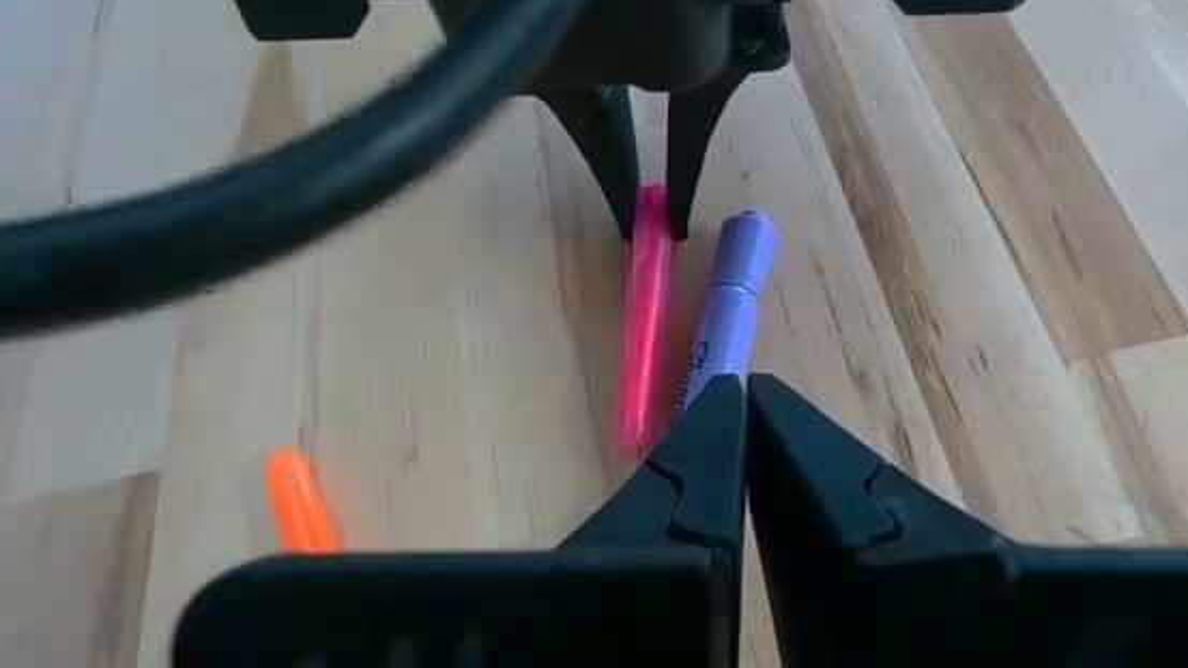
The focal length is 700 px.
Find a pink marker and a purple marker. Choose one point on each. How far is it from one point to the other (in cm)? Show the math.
Pink marker: at (654, 241), depth ≈ 21.9 cm
Purple marker: at (748, 239), depth ≈ 21.1 cm
Gap in the image plane ≈ 2.9 cm
Depth gap = 21.9 - 21.1 = 0.8 cm
Distance = √(gap in the image plane² + depth gap²) = √(2.9² + 0.8²) = 3.0 cm
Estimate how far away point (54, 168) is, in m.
0.252
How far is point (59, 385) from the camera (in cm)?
21.3
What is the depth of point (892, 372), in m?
0.206
